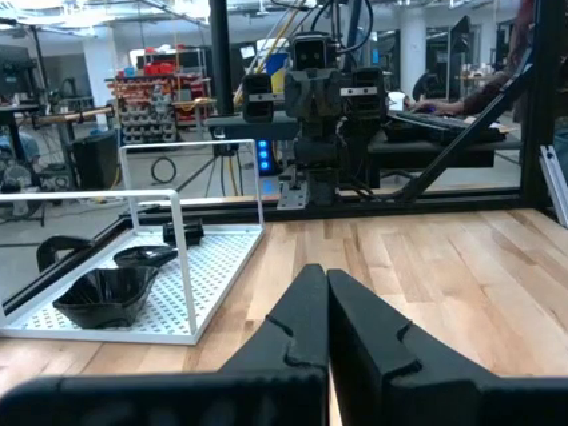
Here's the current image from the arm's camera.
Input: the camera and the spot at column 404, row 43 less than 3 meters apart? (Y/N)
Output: N
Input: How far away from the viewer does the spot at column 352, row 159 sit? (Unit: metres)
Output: 0.76 meters
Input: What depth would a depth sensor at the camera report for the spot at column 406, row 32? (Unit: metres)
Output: 3.82 meters
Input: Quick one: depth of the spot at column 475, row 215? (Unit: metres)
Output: 0.68 meters
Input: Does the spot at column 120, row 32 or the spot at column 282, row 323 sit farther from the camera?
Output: the spot at column 120, row 32
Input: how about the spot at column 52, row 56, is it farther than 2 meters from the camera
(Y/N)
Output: Y
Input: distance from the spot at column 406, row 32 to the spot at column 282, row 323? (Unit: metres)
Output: 4.23 meters
